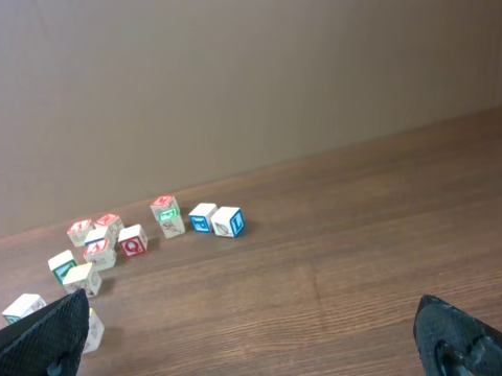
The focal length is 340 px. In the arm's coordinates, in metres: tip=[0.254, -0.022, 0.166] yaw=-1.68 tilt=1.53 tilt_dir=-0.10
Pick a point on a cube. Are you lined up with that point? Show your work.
Cube: pixel (228, 220)
Going straight down, the gripper lands: below the picture
Error right in the picture ≈ -0.071 m
Error up in the picture ≈ 0.308 m
Picture right, in the arm's axes = (cos(yaw), sin(yaw)) = (cos(-1.68), sin(-1.68)) = (-0.109, -0.994)
Picture up, in the arm's axes = (-sin(yaw), cos(yaw)) = (0.994, -0.109)
Move = error right × picture right + error up × picture up = -0.071 × (-0.109, -0.994) + 0.308 × (0.994, -0.109) = (0.314, 0.037) m
Target = tip + move = (0.254, -0.022) + (0.314, 0.037) = (0.568, 0.015) m
Distance to move = √(0.314² + 0.037²) = 0.316 m
Lined up (within 0.02 m)? 0.316 ≥ 0.02, so no
